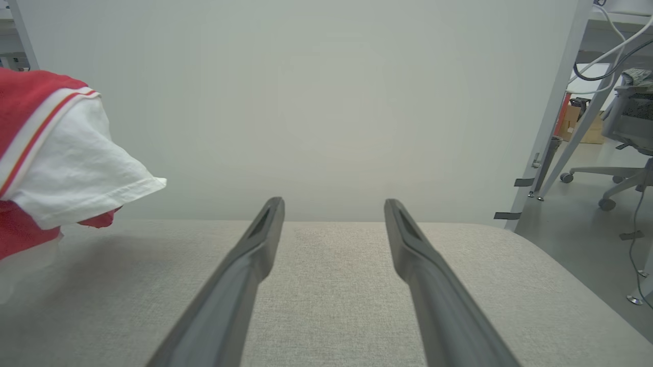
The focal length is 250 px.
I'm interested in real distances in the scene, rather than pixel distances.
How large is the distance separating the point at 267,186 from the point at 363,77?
0.317 meters

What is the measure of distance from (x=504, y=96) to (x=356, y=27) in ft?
1.017

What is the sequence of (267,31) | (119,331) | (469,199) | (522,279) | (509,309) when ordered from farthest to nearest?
1. (469,199)
2. (267,31)
3. (522,279)
4. (509,309)
5. (119,331)

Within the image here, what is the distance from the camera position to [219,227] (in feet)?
1.335

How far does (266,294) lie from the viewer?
27.0cm

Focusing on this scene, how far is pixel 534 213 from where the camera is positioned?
1.300 metres

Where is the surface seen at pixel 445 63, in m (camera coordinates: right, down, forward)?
(0.222, -0.219, 0.459)

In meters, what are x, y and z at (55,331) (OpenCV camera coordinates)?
(-0.256, 0.142, 0.222)

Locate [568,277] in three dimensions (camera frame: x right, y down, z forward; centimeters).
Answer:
(31.7, 12.5, 31.4)

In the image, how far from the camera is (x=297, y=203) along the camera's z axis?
1.966 ft

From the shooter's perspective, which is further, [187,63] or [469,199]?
[469,199]

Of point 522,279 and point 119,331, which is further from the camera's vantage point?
point 522,279

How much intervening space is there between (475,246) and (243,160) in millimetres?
476

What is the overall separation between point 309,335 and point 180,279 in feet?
0.545

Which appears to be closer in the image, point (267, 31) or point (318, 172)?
point (267, 31)

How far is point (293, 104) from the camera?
51.2cm

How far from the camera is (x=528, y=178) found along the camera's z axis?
1.767ft

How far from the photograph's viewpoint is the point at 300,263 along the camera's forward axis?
0.318 m

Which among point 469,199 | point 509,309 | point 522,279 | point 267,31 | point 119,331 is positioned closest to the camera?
point 119,331

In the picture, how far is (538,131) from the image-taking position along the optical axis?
0.494 meters

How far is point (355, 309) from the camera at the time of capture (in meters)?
0.257

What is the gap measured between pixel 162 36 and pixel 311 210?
472 millimetres

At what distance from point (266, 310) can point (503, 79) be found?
1.803ft
